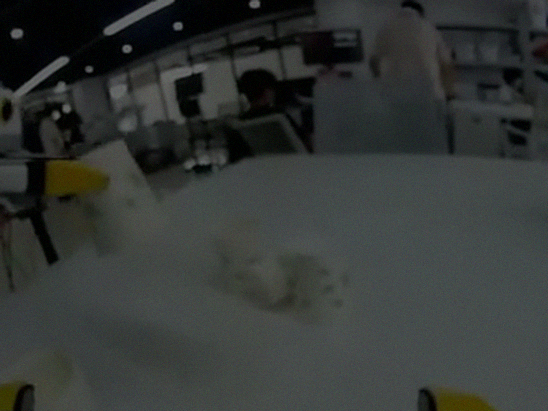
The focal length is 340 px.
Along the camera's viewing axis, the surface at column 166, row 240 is 64.2 centimetres out.
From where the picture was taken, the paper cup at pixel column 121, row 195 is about 24.8 centimetres away.
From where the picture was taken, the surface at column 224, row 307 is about 41.0 centimetres away.
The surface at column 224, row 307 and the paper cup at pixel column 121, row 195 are 21.9 centimetres apart.
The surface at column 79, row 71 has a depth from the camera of 521.8 centimetres.
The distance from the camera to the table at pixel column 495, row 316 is 30.9 centimetres.
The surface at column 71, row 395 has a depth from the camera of 16.3 centimetres.
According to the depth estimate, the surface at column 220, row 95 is 597.7 centimetres from the camera.
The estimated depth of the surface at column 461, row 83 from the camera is 412.6 centimetres.
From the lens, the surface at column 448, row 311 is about 33.7 centimetres away.
